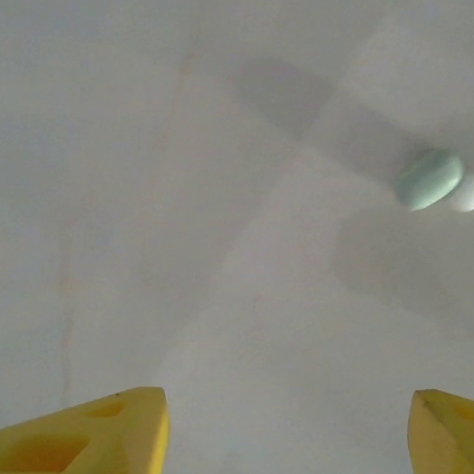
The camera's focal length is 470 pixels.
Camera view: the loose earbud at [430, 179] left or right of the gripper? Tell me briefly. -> Relative to the end effector, the loose earbud at [430, 179] falls on the right.
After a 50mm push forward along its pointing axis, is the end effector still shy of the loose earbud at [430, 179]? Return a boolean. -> true
